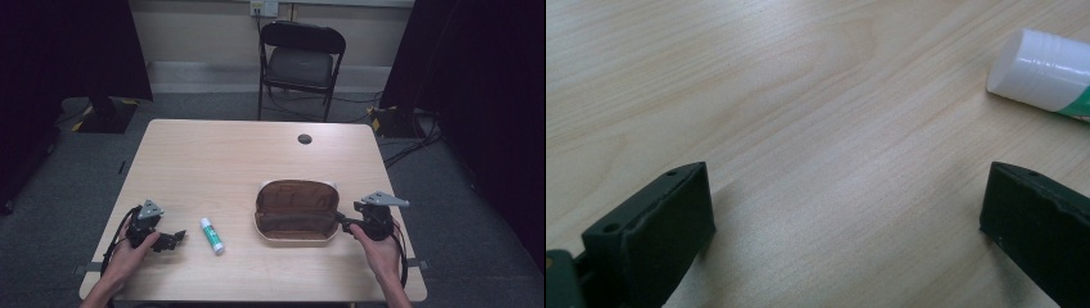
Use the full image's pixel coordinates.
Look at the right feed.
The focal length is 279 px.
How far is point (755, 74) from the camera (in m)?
0.125
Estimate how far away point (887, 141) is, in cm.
11.0
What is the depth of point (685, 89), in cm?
12.1
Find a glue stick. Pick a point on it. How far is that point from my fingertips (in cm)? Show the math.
Where the fingertips would meet: at (843, 170), depth: about 11.2 cm
Glue stick: at (1043, 71), depth: about 10.1 cm
Ahead = object depth - fingertip depth = 10.1 - 11.2 = -1.1 cm
Right of the fingertips: about 7.2 cm
Down from the fingertips: about -3.7 cm
Straight-line distance = sqrt(ahead^2 + right^2 + down^2) = sqrt((-1.1)^2 + 7.2^2 + (-3.7)^2) = 8.2 cm
